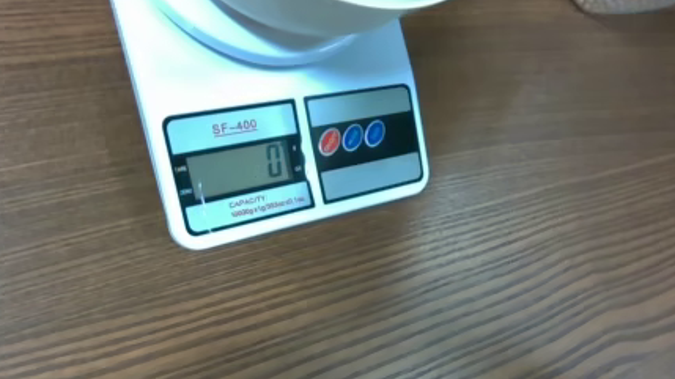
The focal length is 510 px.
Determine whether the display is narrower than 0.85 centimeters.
no
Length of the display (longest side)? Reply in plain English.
I'd guess 4.9 centimeters.
